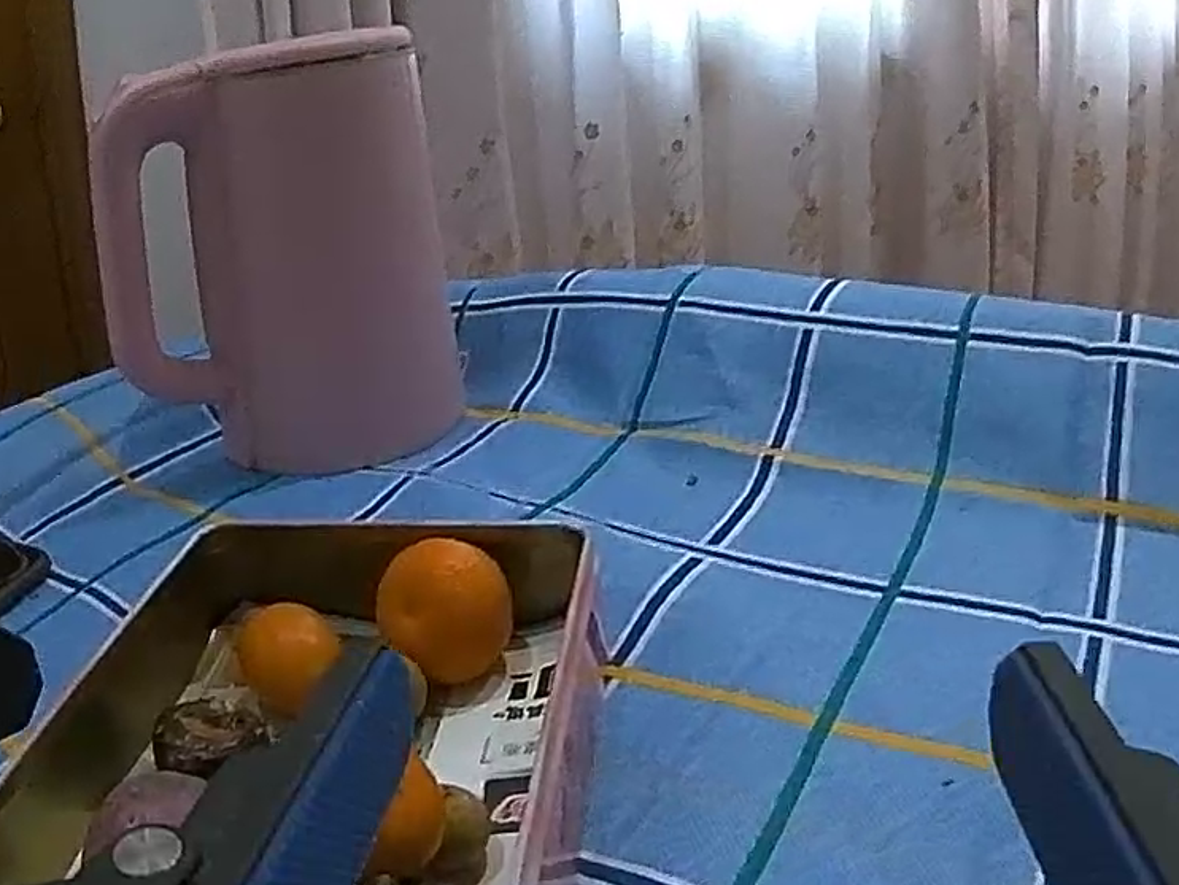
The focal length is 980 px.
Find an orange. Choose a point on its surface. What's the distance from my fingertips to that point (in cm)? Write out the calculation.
Where the fingertips would meet: at (703, 665), depth: about 12.9 cm
Orange: at (442, 596), depth: about 30.1 cm
Ahead = object depth - fingertip depth = 30.1 - 12.9 = 17.2 cm
Right of the fingertips: about -8.2 cm
Down from the fingertips: about 2.7 cm
Distance = sqrt(ahead^2 + right^2 + down^2) = sqrt(17.2^2 + (-8.2)^2 + 2.7^2) = 19.2 cm
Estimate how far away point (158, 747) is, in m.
0.25
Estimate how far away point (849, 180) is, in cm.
140.0
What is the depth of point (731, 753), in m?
0.28
